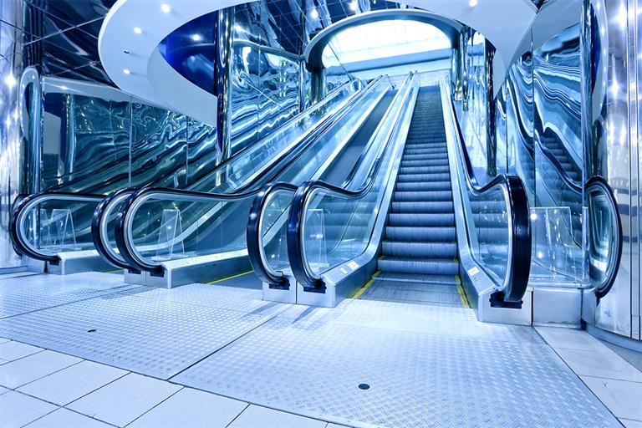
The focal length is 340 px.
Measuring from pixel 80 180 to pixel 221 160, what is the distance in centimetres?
330

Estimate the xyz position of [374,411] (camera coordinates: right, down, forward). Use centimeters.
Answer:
(26, 96, 163)

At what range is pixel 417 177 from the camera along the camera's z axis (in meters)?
7.11

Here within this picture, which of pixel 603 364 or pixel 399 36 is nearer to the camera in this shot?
pixel 603 364

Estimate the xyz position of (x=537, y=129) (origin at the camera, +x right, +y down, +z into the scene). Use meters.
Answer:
(3.21, -1.25, 5.01)

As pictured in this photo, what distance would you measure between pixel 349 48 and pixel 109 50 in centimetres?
1847

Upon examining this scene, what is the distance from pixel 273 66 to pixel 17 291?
10.4m

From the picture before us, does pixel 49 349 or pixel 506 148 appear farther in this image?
pixel 506 148

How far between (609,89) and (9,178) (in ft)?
26.6

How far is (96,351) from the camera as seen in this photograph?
91.8 inches

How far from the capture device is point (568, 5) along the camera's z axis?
15.1 feet

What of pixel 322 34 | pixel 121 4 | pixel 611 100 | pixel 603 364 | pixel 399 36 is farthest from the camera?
pixel 399 36

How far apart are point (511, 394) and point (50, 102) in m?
8.72

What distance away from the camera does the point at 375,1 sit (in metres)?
12.2

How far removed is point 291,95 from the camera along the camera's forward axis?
13.7 metres

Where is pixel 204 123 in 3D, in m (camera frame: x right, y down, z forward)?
(-3.91, -3.04, 11.34)

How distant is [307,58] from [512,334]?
15599mm

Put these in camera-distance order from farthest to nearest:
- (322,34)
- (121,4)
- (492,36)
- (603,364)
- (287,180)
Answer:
1. (322,34)
2. (287,180)
3. (492,36)
4. (121,4)
5. (603,364)

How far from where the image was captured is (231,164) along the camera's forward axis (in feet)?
26.3

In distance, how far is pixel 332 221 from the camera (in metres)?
4.39

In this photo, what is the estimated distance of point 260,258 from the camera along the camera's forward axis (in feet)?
11.2

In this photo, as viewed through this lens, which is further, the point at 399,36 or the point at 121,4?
the point at 399,36

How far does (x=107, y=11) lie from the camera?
736 centimetres
